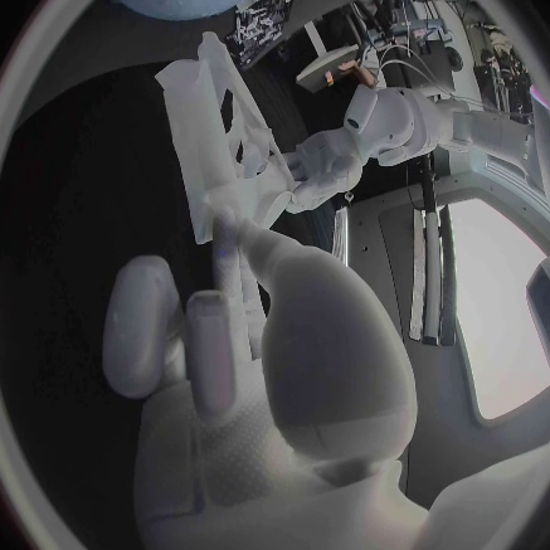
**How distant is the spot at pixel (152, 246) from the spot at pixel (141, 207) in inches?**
~4.1 inches

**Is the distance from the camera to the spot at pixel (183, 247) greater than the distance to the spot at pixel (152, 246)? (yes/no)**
yes

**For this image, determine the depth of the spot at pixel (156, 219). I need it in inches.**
The spot at pixel (156, 219) sits about 17.8 inches away.

